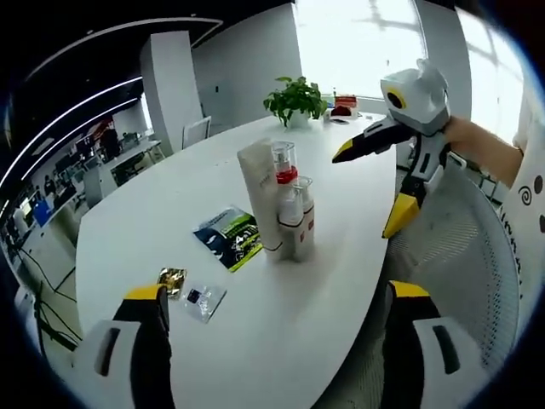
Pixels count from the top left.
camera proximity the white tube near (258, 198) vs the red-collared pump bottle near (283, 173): The white tube
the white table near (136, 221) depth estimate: 42.7 centimeters
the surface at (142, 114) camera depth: 381.8 centimeters
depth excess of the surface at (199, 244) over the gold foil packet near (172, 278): 6.8 centimeters
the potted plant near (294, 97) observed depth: 89.4 centimeters
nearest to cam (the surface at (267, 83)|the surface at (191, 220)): The surface at (191, 220)
